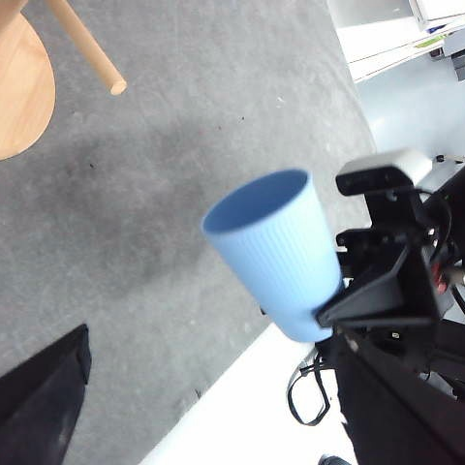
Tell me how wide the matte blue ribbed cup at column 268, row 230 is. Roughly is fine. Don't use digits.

Fifty-eight millimetres.

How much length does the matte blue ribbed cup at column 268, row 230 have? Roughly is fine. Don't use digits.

One hundred eleven millimetres.

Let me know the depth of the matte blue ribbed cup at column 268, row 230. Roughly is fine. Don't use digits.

Two hundred thirty millimetres.

